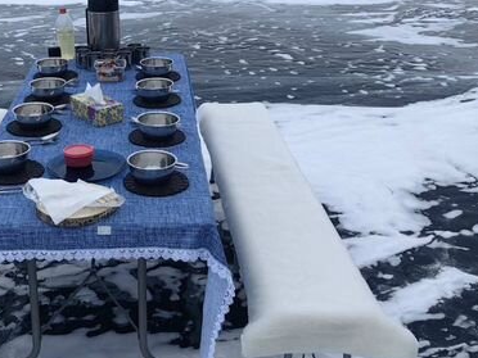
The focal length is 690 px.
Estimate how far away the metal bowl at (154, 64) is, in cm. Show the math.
Endpoints: (139, 66), (173, 66)
Physical size ≈ 25.2 cm
Size in pixels = 173 - 139 = 34 px
Distance from the camera = focal length · physical size / size in pixels = 690 · 25.2 / 34 = 511.4 cm
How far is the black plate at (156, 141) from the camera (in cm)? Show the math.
Endpoints: (128, 137), (185, 139)
Physical size ≈ 33.7 cm
Size in pixels = √((185 - 128)² + (139 - 137)²) = 57 px
Distance from the camera = focal length · physical size / size in pixels = 690 · 33.7 / 57 = 407.9 cm
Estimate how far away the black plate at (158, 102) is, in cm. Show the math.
Endpoints: (133, 103), (181, 99)
Physical size ≈ 31.9 cm
Size in pixels = √((181 - 133)² + (103 - 99)²) = 48 px
Distance from the camera = focal length · physical size / size in pixels = 690 · 31.9 / 48 = 458.6 cm
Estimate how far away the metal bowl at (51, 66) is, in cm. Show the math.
Endpoints: (35, 66), (68, 66)
Physical size ≈ 25.0 cm
Size in pixels = 68 - 35 = 33 px
Distance from the camera = focal length · physical size / size in pixels = 690 · 25.0 / 33 = 522.7 cm
